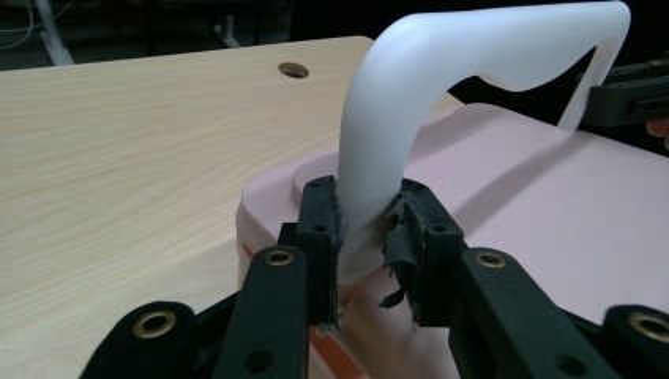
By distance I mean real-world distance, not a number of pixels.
**what is distance between the spot at (117, 82) and the spot at (541, 176)**
0.460 metres

**what is distance between the spot at (262, 289) and the spot at (444, 218)**
0.046 metres

**what is distance between the spot at (442, 292) and the spot at (21, 236)**
0.325 metres

**How far from the camera would you say the spot at (611, 239) is?**
0.152 metres

**Out of the spot at (444, 218) and the spot at (541, 176), which is closer in?**
The spot at (444, 218)

**Estimate depth: the spot at (442, 292).**
0.079 metres

